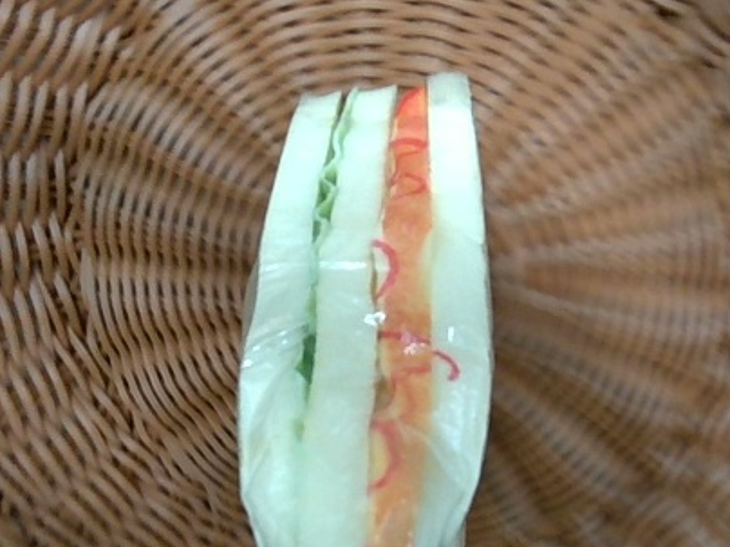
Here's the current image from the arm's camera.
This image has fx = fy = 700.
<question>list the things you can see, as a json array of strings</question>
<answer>["wrapped sandwich", "woven wicker basket"]</answer>
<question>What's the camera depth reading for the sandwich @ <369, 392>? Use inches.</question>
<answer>roughly 5.4 in</answer>
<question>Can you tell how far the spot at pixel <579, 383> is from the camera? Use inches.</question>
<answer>roughly 8.7 in</answer>
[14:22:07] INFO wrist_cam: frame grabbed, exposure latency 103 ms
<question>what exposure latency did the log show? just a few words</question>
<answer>103 ms</answer>
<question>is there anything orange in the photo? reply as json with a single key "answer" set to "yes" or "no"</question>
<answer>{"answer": "yes"}</answer>
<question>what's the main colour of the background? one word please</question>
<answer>brown</answer>
